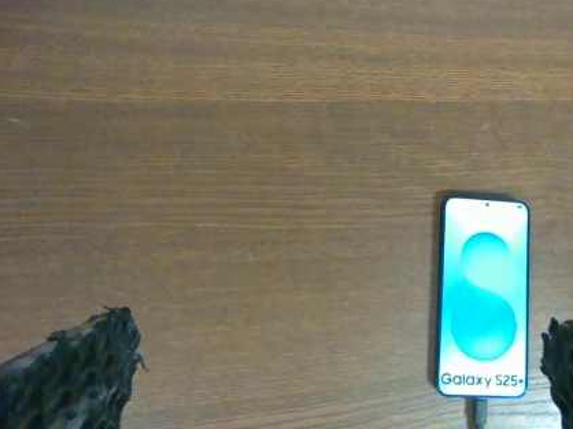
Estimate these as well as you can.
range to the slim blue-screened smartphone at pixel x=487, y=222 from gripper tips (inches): 11.8
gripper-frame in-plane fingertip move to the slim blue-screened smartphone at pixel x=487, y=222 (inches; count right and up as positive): [4.5, -4.8]
